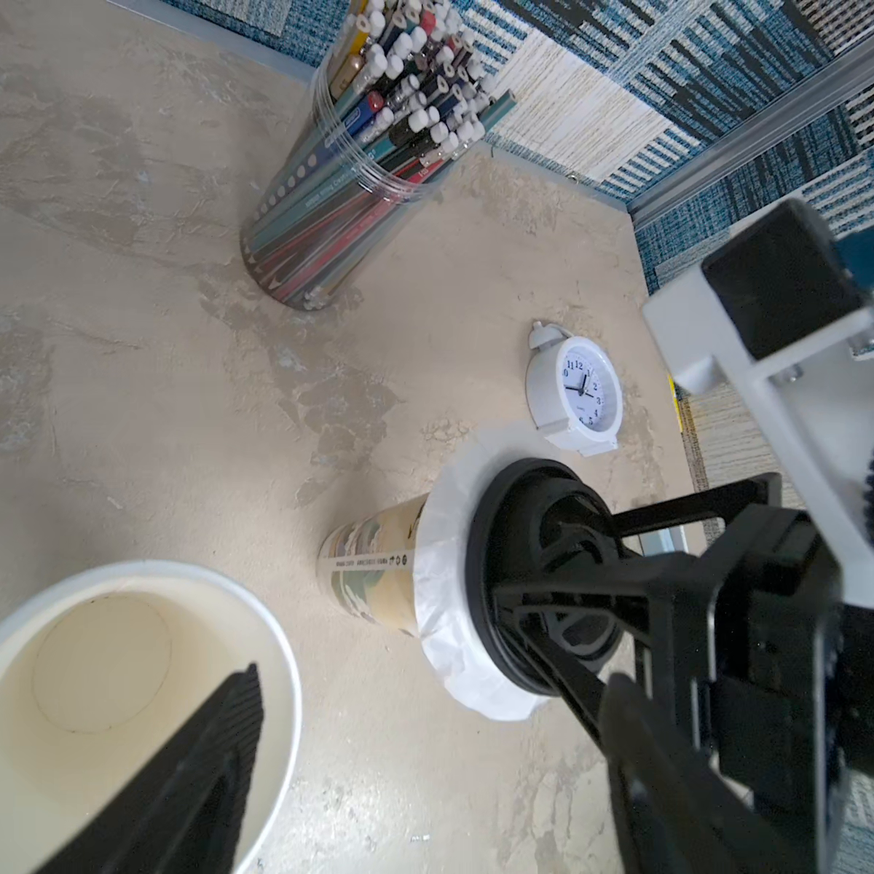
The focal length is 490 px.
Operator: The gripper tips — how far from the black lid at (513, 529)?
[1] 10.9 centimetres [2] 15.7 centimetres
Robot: 1
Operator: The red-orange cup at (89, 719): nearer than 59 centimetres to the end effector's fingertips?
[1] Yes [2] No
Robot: 1
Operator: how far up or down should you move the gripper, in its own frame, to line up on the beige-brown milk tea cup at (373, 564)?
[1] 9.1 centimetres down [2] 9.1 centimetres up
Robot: 1
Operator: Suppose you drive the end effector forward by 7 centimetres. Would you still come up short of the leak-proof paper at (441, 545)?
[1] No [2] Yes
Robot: 2
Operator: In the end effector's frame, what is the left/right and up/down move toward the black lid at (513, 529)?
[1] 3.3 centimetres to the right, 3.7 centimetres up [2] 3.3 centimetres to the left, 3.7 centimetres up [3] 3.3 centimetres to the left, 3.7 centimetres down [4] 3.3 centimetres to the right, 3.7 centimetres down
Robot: 4
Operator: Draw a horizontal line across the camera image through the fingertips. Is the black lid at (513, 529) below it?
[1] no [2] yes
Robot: 1
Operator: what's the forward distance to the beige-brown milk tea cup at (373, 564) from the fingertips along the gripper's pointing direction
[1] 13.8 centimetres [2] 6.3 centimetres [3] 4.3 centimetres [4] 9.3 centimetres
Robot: 1
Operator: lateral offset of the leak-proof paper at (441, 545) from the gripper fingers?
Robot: 0.3 centimetres to the right
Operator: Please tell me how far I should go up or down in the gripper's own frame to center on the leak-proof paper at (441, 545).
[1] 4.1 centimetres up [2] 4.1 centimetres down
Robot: 2
